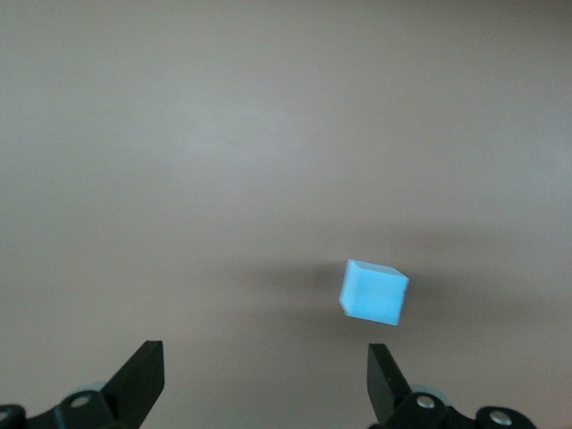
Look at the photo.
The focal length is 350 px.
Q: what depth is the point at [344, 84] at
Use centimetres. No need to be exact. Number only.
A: 44
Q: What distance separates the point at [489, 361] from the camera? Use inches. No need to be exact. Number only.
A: 19
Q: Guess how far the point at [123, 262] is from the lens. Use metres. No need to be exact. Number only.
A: 0.47
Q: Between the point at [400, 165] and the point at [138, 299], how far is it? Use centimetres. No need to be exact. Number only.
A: 40
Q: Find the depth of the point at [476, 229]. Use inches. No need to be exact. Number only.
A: 18
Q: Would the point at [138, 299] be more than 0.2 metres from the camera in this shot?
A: yes
